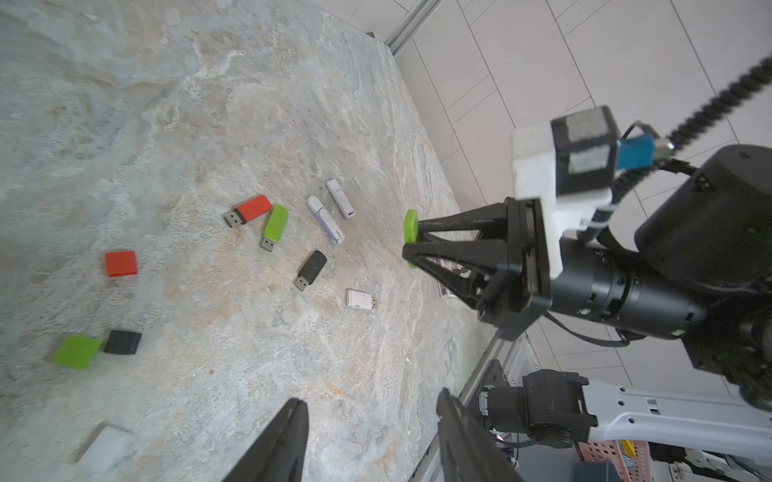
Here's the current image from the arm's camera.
**Is a small rightward camera yaw a good way to centre the small green cover located at column 79, row 348?**
No.

**To back off from the green usb drive located at column 274, row 229, should the gripper head right or left in the camera's view?**
Right.

**If someone blew on the small green cover located at column 79, row 348 from the side facing away from the middle of the photo, which way would it drift in the image, left or right?**
Right.

